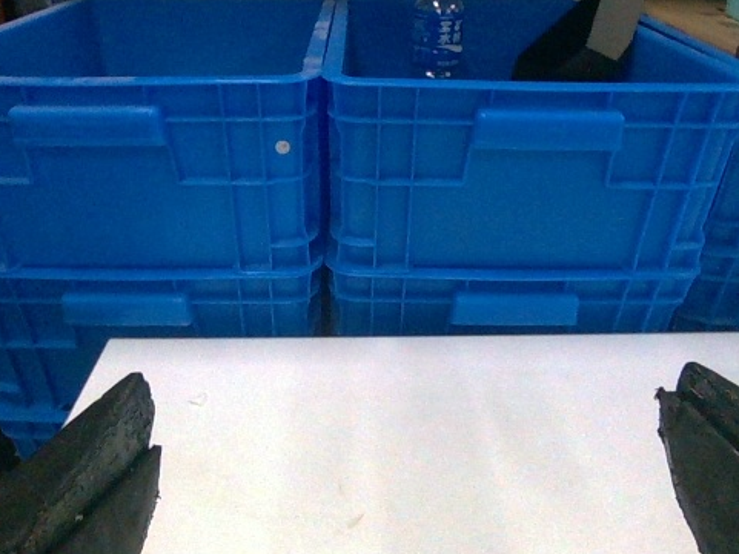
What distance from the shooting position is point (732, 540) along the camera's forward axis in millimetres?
86

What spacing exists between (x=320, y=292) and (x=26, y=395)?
28.6cm

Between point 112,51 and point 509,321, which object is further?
point 112,51

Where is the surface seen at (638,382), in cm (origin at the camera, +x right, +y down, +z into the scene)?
(20.3, 8.0, 47.6)

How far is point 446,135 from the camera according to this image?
444 mm

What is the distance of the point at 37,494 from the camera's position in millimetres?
76

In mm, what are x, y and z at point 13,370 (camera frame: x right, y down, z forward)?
(-314, 83, 545)

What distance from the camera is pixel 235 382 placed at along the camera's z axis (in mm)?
469

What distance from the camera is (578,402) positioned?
0.458 metres

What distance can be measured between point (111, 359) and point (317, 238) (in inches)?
7.43

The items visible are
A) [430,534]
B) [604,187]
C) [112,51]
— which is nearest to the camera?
[430,534]

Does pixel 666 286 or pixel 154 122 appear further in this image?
pixel 666 286

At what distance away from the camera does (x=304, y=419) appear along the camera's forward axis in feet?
1.445

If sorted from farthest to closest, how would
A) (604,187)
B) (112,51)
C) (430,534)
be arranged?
(112,51), (604,187), (430,534)

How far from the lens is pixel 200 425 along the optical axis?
0.435 meters

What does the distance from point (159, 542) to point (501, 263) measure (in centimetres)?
31.7

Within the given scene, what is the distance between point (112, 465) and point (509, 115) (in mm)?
385

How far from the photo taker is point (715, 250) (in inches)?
21.42

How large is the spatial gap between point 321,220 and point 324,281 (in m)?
0.061

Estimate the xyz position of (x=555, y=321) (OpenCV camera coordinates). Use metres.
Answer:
(0.154, 0.037, 0.521)

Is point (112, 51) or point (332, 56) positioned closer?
point (332, 56)

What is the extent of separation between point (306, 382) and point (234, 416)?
0.059 metres

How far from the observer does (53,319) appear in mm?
515
